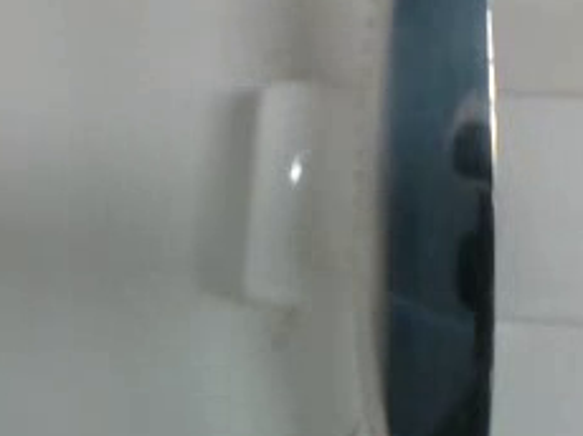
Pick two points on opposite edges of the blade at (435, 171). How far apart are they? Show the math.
Physical size ≈ 1.2 cm
Opposite edges: (384, 171), (493, 171)
Size in pixels = 493 - 384 = 109 px
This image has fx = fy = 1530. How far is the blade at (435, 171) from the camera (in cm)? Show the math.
Distance = focal length × physical size / size in pixels = 1530 × 1.2 / 109 = 16.8 cm
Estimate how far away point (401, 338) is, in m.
0.181
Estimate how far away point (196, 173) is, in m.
0.244
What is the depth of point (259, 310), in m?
0.243
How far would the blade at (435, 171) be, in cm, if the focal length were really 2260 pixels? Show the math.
Distance = focal length × physical size / size in pixels = 2260 × 1.2 / 109 = 24.9 cm
